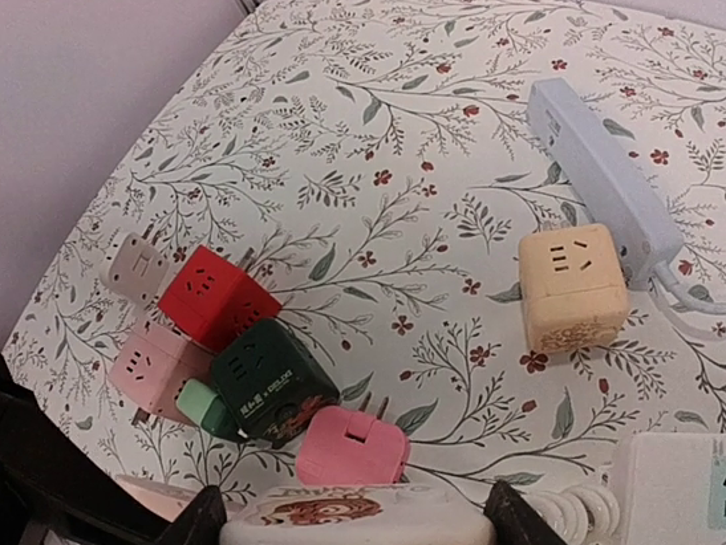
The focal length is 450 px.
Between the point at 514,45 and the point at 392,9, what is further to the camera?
the point at 392,9

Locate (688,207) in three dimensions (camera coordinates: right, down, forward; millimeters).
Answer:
(244, -49, 277)

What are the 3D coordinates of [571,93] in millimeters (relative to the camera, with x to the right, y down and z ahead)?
(160, -137, 303)

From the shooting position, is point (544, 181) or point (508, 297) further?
point (544, 181)

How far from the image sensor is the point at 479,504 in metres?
0.235

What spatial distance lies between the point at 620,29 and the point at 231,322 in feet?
1.564

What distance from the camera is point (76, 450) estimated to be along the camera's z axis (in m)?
0.096

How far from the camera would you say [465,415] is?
0.878ft

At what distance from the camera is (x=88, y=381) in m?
0.382

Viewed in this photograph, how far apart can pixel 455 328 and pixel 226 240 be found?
0.226 meters

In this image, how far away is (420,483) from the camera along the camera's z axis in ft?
0.838

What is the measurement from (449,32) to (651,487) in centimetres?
47.0

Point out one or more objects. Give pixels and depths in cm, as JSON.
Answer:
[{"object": "wide white block", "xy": [409, 544], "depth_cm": 7.1}, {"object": "pink adapter", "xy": [352, 448], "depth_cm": 26.3}, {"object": "pale pink cube", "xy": [150, 365], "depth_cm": 28.8}, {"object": "cream cube socket", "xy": [571, 289], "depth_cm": 22.5}, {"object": "red cube", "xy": [219, 295], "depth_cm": 29.8}, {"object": "pale blue power strip", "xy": [595, 179], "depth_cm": 27.6}]

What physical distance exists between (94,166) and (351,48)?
0.395 m

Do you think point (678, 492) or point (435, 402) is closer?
point (678, 492)

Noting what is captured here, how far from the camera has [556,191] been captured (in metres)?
0.320

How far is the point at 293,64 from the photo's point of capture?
0.516 m

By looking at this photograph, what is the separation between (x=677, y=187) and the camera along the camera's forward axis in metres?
0.287
